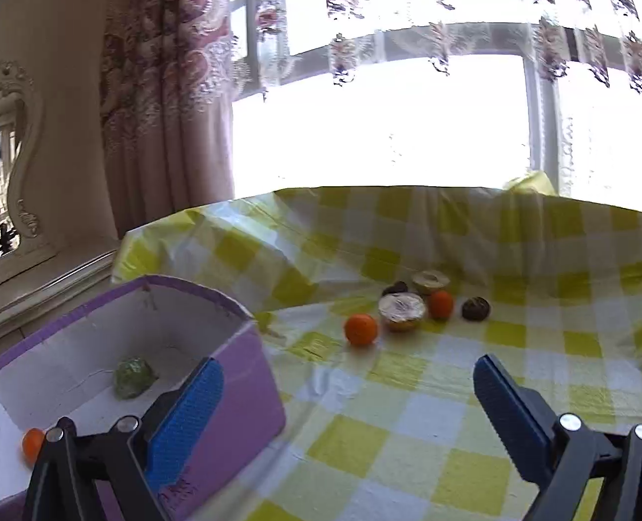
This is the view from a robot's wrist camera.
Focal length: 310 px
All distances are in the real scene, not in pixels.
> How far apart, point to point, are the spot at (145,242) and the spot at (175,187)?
23.2cm
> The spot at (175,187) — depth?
58.7cm
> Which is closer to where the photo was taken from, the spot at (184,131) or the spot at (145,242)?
the spot at (145,242)
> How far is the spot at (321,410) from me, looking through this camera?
28.0cm
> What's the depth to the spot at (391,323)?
37.4cm
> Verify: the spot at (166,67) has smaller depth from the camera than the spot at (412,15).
no
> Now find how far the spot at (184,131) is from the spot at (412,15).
49.5cm
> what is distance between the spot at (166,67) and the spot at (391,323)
66.1cm
